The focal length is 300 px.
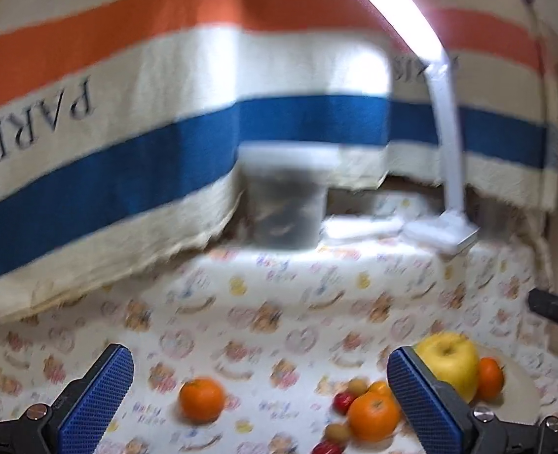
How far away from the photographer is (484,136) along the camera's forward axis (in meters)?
0.315

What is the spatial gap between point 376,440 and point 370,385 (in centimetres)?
7.4

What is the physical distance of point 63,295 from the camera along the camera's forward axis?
0.661 feet

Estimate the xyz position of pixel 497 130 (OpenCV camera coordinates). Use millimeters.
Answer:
(281, -132, 303)

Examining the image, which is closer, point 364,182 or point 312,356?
point 312,356

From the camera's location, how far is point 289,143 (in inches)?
13.51

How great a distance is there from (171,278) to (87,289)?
0.262 feet

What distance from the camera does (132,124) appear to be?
0.693 feet

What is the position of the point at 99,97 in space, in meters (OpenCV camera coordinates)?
(-0.141, -0.109, 0.198)

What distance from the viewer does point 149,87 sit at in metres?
0.209

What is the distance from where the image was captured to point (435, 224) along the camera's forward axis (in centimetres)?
37.3

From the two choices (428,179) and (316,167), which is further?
(428,179)

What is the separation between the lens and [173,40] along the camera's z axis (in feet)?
0.672

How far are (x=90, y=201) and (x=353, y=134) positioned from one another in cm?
27.3

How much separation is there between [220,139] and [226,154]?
0.017 meters

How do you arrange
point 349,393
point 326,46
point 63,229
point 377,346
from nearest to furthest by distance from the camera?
point 63,229, point 349,393, point 326,46, point 377,346

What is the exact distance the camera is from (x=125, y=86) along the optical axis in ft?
0.663
